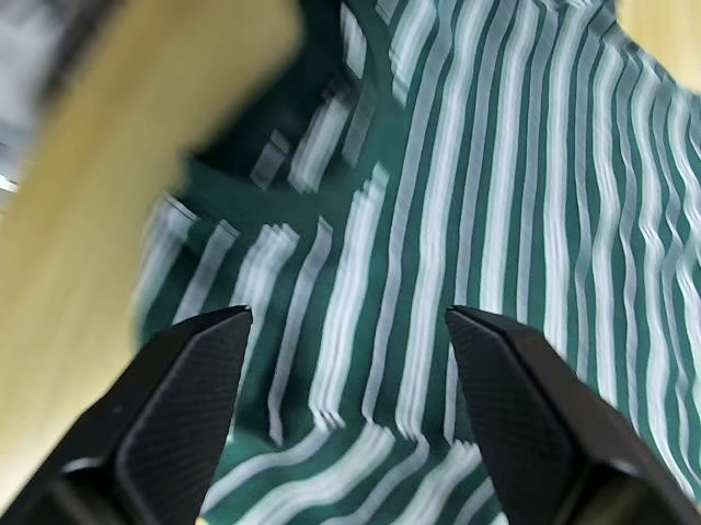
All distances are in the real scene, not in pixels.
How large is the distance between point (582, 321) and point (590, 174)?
0.339 feet

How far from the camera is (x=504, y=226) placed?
0.20 meters

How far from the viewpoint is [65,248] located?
0.15 m

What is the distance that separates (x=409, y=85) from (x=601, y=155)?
0.15 m

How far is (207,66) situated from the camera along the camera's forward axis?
0.17m

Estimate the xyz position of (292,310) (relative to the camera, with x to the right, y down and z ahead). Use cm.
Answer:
(-2.7, 1.4, 16.0)

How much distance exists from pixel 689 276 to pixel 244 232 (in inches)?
11.36

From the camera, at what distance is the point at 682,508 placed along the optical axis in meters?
0.04

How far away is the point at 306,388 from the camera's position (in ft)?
0.51

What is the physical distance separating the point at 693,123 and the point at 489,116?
0.20 m

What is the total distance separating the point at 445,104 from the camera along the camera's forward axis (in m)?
0.21

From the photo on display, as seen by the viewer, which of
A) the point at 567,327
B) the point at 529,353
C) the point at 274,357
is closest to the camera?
the point at 529,353

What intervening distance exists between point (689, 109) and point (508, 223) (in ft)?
0.75

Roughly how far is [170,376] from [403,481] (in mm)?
145

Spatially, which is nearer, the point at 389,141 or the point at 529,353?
the point at 529,353

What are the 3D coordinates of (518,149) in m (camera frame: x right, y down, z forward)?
(0.110, -0.086, 0.218)

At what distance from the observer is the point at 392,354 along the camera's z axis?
169mm

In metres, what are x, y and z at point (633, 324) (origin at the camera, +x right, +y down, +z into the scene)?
(0.179, 0.027, 0.209)

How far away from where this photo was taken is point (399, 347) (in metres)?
0.17

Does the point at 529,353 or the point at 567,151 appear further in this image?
the point at 567,151

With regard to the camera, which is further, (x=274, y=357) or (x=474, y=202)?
(x=474, y=202)

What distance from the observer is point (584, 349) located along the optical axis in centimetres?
20.0

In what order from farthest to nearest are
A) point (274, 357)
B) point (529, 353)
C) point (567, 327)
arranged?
point (567, 327) → point (274, 357) → point (529, 353)
